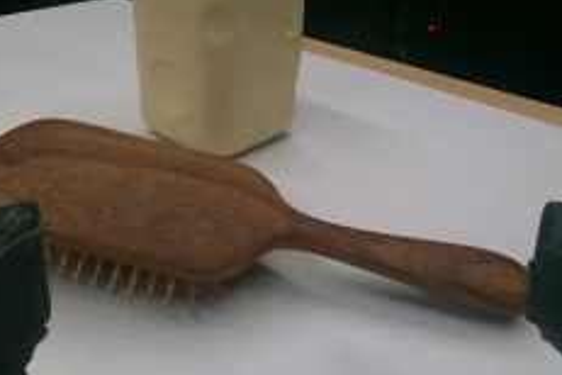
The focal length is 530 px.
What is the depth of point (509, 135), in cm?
36.7
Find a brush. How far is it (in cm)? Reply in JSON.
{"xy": [166, 213], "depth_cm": 20.0}
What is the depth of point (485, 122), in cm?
38.2
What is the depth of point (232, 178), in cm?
22.3
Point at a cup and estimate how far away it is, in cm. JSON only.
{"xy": [217, 47], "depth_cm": 27.8}
